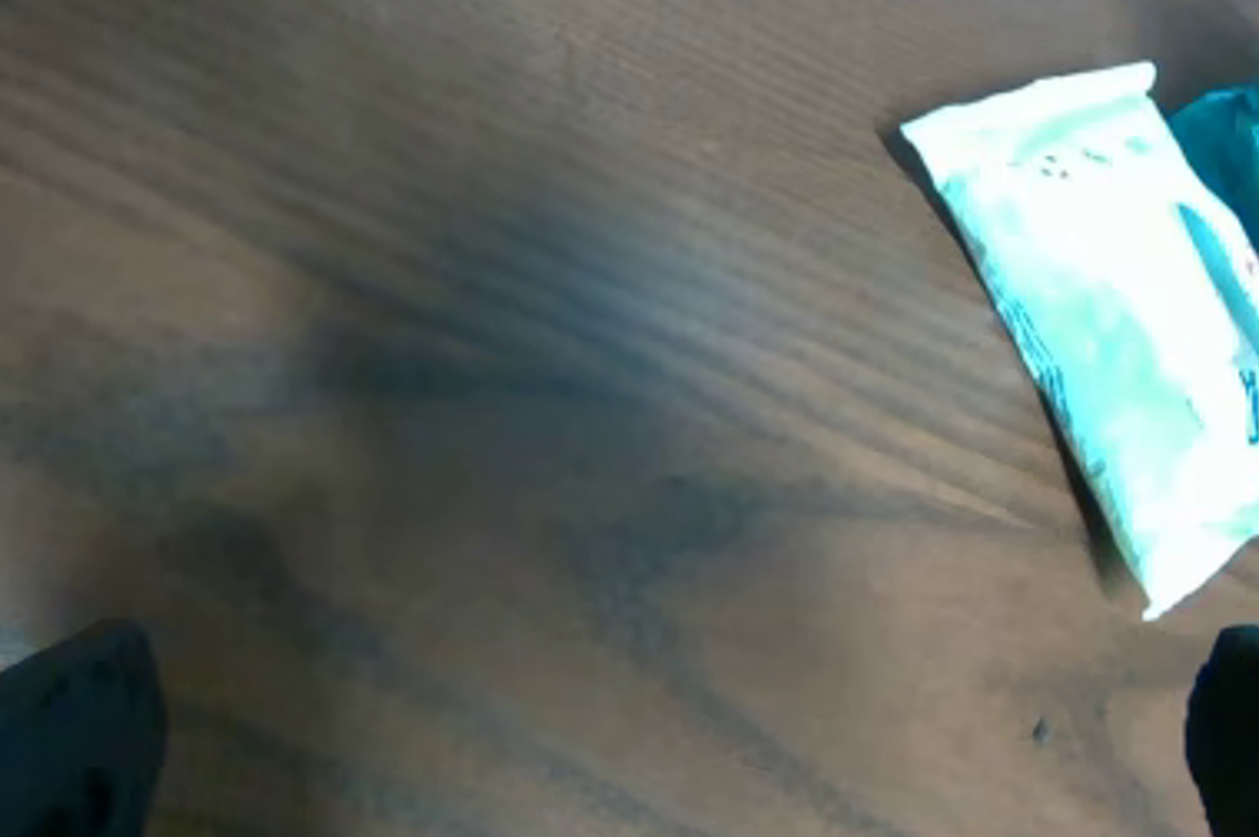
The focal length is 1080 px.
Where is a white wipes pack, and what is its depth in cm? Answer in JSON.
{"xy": [1114, 257], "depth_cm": 24.1}
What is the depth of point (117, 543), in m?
0.17
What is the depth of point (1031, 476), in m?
0.25
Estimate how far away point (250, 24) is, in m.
0.21
